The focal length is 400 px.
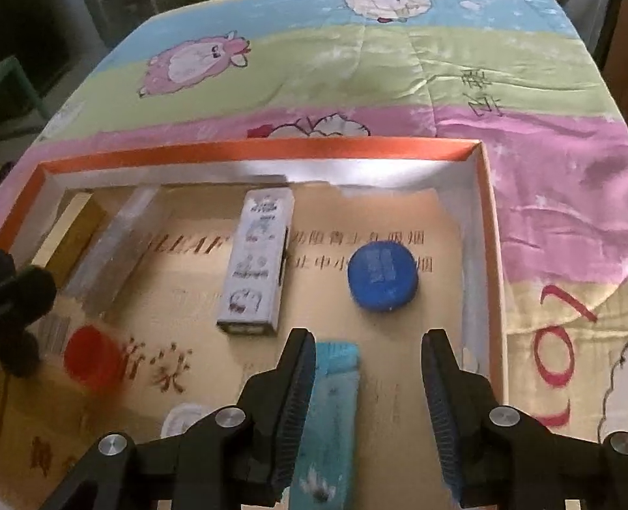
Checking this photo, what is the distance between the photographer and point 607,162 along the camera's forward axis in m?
0.19

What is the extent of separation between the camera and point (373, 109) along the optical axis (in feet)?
0.81

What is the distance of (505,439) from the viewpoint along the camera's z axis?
0.07 meters

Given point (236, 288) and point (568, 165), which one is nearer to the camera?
point (236, 288)

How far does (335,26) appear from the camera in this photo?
0.32 meters

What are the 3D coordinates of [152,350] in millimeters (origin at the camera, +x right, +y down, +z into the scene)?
(-78, 45, 178)

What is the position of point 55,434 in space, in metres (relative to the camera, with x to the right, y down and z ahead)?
(-0.140, 0.094, 0.165)

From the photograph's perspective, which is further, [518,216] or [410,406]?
[518,216]

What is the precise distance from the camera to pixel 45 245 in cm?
20.9

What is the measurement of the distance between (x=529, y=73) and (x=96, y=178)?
0.32m

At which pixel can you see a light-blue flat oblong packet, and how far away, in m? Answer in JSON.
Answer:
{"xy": [328, 436], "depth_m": 0.134}

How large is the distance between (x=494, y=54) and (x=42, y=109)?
1657mm

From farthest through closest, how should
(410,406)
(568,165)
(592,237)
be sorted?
(568,165) → (592,237) → (410,406)

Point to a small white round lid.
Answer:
(185, 419)

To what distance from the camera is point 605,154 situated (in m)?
0.19

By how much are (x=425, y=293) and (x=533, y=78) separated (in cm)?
19.9

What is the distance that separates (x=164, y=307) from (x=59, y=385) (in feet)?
0.26

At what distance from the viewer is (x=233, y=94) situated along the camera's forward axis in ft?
0.95

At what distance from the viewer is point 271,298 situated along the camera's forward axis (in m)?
0.17
